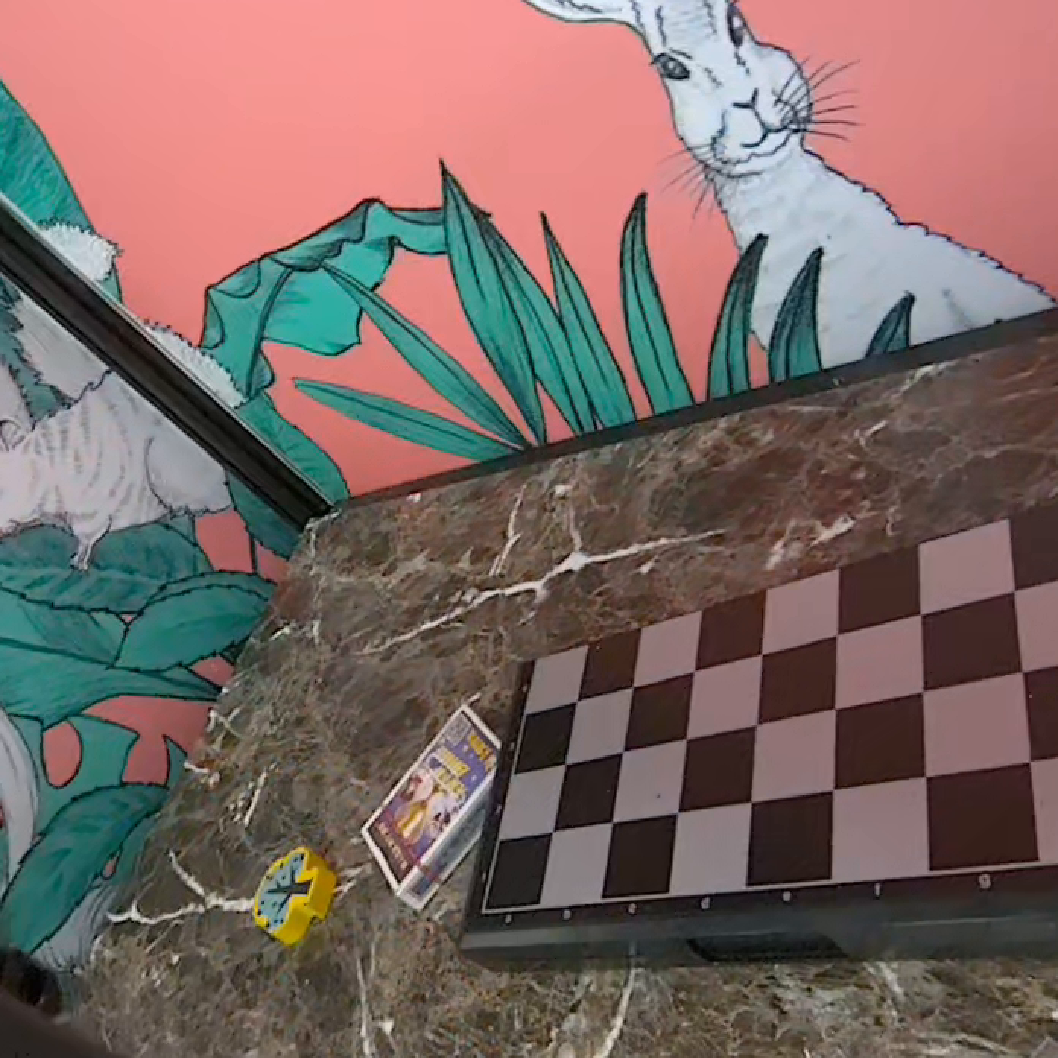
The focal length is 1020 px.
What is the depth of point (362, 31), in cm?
53.4
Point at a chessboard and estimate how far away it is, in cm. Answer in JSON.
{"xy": [841, 733], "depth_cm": 37.4}
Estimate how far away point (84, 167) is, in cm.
71.6
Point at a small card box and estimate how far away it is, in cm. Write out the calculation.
Position in the image: (433, 803)
Edge pixels: (386, 876), (497, 736)
Size in pixels = √((497 − 386)² + (876 − 736)²) = 179 px
Physical size ≈ 8.9 cm
Distance = focal length × physical size ÷ size in pixels = 1020 × 8.9 ÷ 179 = 50.7 cm
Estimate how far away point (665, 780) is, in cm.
42.0
